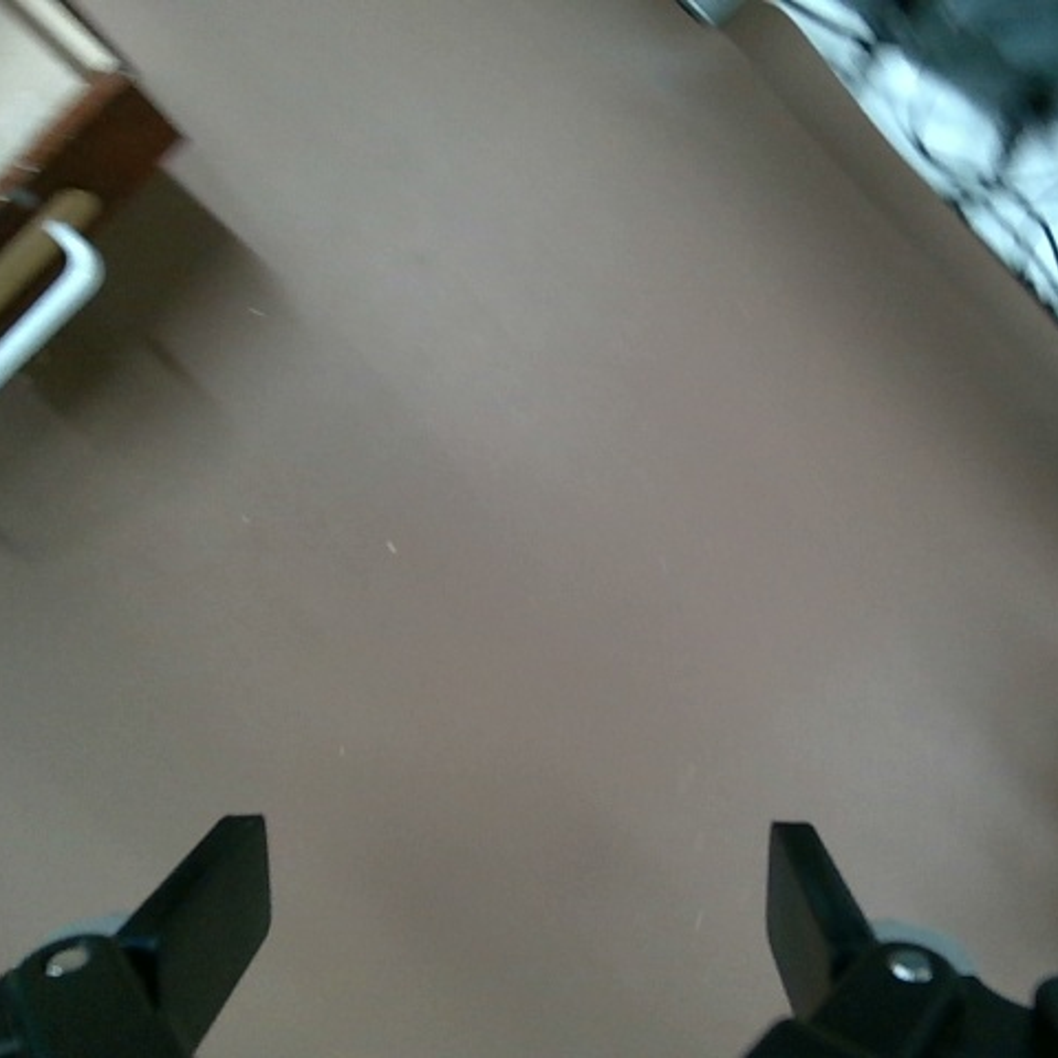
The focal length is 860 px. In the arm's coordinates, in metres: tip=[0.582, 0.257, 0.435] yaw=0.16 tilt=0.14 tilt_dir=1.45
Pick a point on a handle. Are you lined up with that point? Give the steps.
Handle: at (5, 366)
Spot straight below the gripper: (538, 627)
Gap right in the picture ≈ -0.275 m
Gap up in the picture ≈ 0.153 m
Picture right, in the arm's axes = (cos(yaw), sin(yaw)) = (cos(0.16), sin(0.16)) = (0.987, 0.159)
Picture up, in the arm's axes = (-sin(yaw), cos(yaw)) = (-0.159, 0.987)
Move = gap right * picture right + gap up * picture up = -0.275 * (0.987, 0.159) + 0.153 * (-0.159, 0.987) = (-0.296, 0.107) m
New position = tip + move = (0.582, 0.257) + (-0.296, 0.107) = (0.286, 0.364) m
Distance to move = sqrt((-0.296)^2 + 0.107^2) = 0.315 m
Lined up (within 0.02 m)? 0.315 >= 0.02, so no
